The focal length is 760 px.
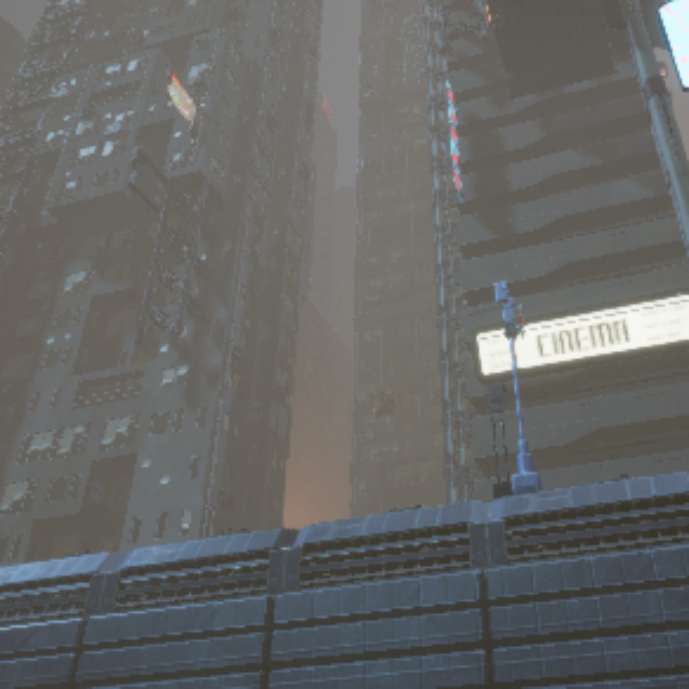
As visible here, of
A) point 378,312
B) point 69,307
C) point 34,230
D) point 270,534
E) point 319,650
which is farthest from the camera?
point 378,312

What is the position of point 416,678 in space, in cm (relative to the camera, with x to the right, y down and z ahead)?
(191, 817, 1929)

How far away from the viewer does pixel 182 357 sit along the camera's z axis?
4731 cm

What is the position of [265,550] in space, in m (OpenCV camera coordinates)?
(-2.13, 5.93, 23.13)

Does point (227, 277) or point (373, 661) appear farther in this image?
point (227, 277)

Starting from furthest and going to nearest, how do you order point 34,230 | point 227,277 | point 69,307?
point 34,230
point 69,307
point 227,277

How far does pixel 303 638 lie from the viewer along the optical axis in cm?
2097

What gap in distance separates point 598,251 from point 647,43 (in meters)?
10.4

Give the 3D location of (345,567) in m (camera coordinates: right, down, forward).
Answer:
(0.19, 6.15, 21.89)

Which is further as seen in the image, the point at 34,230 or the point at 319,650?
the point at 34,230

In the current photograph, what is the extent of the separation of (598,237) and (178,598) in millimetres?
25391

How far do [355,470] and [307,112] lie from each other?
3174 centimetres

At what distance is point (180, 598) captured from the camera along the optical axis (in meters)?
23.6

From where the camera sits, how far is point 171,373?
4716cm

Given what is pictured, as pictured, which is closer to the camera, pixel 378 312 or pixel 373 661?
pixel 373 661

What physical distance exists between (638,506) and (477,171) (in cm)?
2787

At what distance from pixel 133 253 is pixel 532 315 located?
29.7 m

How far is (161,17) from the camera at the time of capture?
68351 mm

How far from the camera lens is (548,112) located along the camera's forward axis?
43423mm

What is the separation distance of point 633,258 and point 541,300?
5.23 m

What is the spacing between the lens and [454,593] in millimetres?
19852

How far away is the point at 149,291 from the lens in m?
47.7

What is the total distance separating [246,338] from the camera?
49.5m
